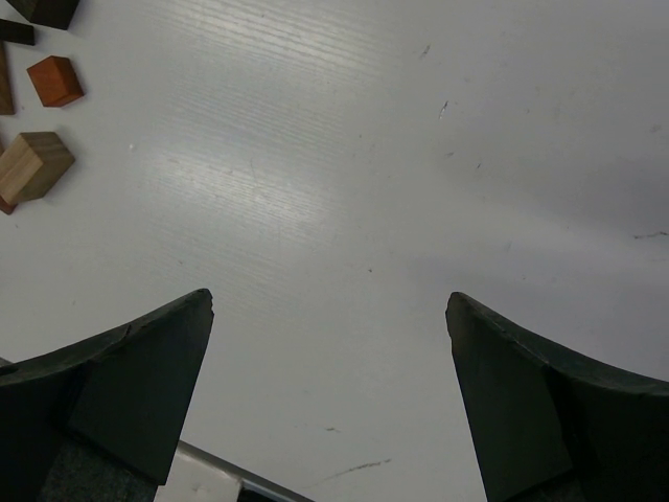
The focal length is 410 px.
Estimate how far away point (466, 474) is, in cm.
33.9
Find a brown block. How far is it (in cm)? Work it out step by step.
Location: (54, 78)
Edges: (37, 90), (75, 72)
Size in the image = √((75 − 37)² + (90 − 72)²) = 42 px
Actual size ≈ 3.2 cm
Depth = focal length × actual size / size in the image = 410 × 3.2 / 42 = 31.2 cm
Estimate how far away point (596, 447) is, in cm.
6.1
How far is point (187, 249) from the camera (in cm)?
34.2
